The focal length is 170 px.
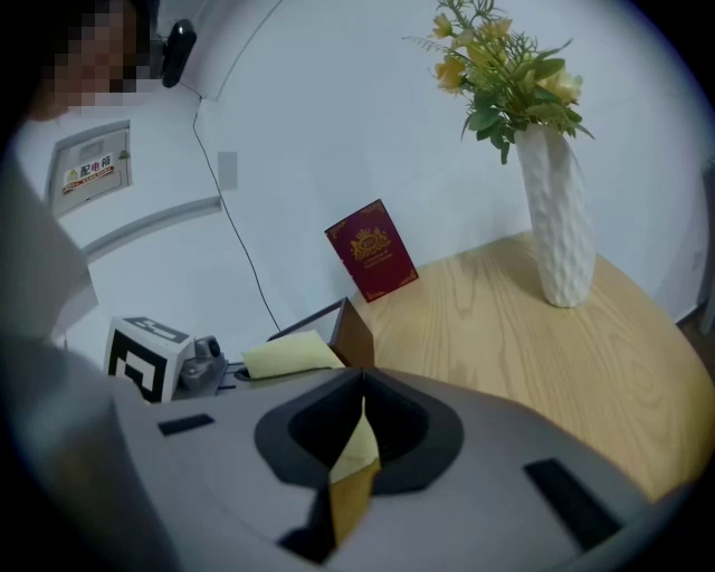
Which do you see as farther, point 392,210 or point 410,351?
point 392,210

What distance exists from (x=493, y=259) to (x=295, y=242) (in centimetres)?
67.4

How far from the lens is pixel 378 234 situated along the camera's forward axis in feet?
1.296

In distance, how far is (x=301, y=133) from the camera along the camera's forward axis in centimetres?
44.1

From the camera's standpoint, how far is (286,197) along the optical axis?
1.915ft

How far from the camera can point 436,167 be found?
1.148ft

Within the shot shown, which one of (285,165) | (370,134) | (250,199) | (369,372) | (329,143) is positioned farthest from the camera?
(250,199)

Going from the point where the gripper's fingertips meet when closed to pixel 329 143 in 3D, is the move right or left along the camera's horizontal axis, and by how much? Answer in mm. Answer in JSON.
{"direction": "left", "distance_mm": 99}

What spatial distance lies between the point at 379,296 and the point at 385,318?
112 millimetres

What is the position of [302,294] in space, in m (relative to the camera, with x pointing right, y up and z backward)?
(-0.294, -0.045, -0.784)

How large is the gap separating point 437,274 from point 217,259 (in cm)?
88.2

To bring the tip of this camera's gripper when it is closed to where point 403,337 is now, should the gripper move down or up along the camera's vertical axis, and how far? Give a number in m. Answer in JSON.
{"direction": "down", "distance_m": 0.034}

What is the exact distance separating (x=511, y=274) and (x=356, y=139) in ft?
1.664

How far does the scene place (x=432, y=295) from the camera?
1.066 ft

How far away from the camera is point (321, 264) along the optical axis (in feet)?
2.139

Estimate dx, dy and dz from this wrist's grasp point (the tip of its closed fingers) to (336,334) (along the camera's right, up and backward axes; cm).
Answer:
(-2.4, -0.5, -8.4)

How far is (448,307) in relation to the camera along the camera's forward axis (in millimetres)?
268

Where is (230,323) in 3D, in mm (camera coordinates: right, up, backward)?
(-573, -167, -610)

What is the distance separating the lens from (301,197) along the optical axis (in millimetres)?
556

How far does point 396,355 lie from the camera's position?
240 millimetres

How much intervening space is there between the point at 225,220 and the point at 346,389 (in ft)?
3.227

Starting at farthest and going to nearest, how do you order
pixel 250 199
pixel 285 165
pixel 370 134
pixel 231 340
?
pixel 250 199 > pixel 231 340 > pixel 285 165 > pixel 370 134

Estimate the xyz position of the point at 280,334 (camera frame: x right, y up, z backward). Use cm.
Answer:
(-16.8, -10.2, -31.7)

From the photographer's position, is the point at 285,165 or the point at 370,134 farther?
the point at 285,165

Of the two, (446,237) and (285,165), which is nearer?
(446,237)

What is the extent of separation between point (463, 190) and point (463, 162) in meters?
0.069

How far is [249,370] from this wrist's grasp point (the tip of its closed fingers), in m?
0.093
